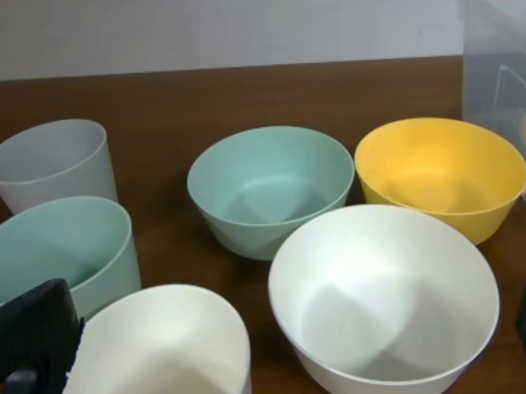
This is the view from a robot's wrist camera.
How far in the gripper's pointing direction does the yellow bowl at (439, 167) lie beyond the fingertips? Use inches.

10.6 inches in the pointing direction.

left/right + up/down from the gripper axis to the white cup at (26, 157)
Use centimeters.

To center the white cup at (26, 157) on the tool axis, the gripper moves 19.6 centimeters to the left and 8.4 centimeters down.

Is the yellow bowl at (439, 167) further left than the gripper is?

Nope

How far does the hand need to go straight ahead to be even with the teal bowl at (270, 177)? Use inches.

10.5 inches or so.

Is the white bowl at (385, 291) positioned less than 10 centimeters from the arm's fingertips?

Nope

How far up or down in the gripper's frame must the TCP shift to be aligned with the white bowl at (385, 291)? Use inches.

For the arm to point straight at the white bowl at (385, 291), its up/down shift in gripper coordinates is 5.4 inches down.

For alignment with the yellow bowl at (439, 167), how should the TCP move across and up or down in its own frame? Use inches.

It's 4.5 inches to the right and 4.8 inches down in the gripper's frame.

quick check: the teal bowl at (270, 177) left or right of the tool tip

The answer is left.

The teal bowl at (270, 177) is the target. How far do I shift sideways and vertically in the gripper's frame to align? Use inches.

Aligning the claw with the teal bowl at (270, 177) in gripper coordinates takes 1.1 inches to the left and 5.2 inches down.

